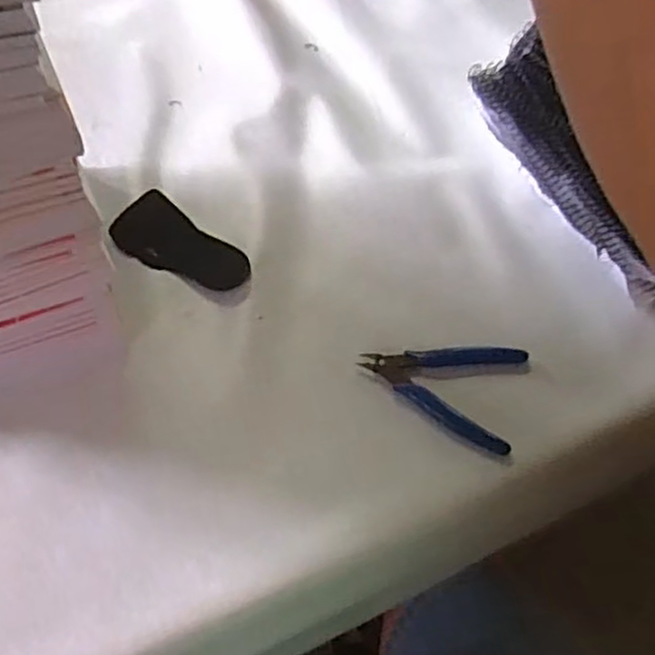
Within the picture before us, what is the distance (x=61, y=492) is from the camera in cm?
46.4

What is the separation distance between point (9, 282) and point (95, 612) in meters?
0.214

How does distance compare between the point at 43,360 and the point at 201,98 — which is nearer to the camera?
the point at 43,360

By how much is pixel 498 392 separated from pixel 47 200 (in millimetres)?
332

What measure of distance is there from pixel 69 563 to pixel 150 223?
26.7cm

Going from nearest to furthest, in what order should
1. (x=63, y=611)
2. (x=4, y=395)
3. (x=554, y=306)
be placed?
(x=63, y=611) < (x=4, y=395) < (x=554, y=306)

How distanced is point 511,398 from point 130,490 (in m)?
0.279

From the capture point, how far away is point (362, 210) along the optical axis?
584mm

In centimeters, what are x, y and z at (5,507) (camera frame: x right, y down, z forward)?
(-21.4, 12.0, 45.5)

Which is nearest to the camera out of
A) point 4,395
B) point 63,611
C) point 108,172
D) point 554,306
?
point 63,611

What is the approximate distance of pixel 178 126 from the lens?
63.0 cm

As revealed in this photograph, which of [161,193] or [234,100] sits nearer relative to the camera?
[161,193]

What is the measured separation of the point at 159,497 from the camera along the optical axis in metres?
0.466

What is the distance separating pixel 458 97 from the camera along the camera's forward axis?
0.656 m

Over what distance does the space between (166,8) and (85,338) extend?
1.257ft

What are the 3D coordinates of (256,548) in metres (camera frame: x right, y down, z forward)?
(-0.047, 0.145, 0.448)

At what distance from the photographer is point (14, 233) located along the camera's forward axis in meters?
0.409

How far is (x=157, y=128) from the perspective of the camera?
24.77 inches

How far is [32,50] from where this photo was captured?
0.292 meters

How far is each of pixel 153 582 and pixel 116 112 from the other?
426 millimetres

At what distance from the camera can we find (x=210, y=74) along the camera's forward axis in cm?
66.2

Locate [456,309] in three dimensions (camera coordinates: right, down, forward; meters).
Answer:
(0.103, -0.014, 0.543)

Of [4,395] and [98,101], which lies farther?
[98,101]
